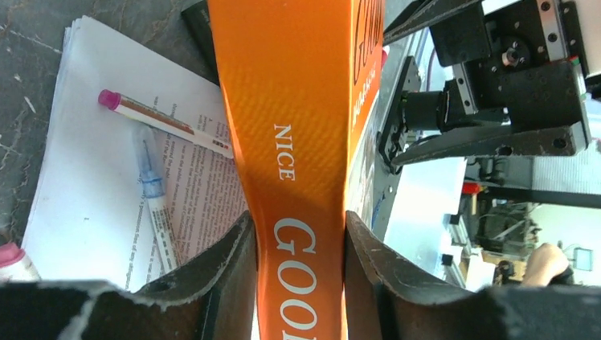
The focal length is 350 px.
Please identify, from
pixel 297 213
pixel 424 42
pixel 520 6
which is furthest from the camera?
pixel 424 42

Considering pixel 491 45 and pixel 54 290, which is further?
pixel 491 45

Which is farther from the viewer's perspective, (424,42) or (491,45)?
(424,42)

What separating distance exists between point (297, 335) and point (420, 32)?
0.64 metres

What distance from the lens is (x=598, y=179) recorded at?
3.62 meters

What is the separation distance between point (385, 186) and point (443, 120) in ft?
0.43

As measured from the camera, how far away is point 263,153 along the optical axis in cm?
11.8

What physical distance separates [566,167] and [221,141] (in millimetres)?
4551

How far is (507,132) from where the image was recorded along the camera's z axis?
248 mm

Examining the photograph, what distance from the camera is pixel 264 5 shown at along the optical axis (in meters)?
0.10

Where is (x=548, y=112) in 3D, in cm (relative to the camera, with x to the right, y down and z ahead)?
(17.0, -3.9, 23.4)

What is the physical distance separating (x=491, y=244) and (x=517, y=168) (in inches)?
83.92

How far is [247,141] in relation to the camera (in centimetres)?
11.8

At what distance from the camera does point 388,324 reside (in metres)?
0.06

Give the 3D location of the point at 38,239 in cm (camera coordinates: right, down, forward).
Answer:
(-12.6, 3.4, 16.7)

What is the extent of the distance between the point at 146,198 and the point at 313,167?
138 millimetres

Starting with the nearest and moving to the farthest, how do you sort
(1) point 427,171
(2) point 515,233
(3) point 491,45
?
(3) point 491,45 → (1) point 427,171 → (2) point 515,233

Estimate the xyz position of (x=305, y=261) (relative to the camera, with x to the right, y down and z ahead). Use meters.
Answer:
(0.002, 0.035, 0.132)

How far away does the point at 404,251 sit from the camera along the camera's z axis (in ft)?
2.07

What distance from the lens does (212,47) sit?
24.6 centimetres

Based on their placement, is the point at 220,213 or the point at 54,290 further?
the point at 220,213

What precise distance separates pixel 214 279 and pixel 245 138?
5.4 centimetres

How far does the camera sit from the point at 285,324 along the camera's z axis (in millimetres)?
146
